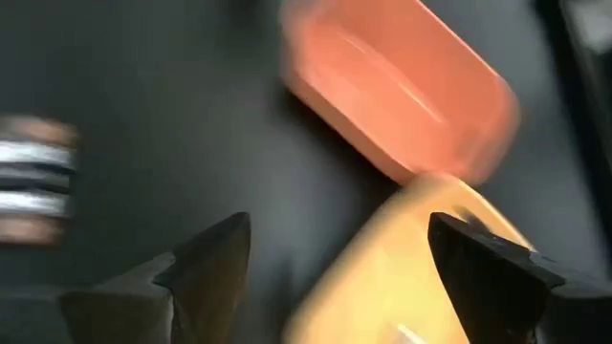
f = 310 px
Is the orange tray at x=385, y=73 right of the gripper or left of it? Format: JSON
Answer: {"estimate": "right"}
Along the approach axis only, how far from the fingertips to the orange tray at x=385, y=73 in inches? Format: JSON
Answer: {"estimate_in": 7.7}
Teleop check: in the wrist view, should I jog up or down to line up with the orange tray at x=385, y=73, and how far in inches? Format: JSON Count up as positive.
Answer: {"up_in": 1.7}
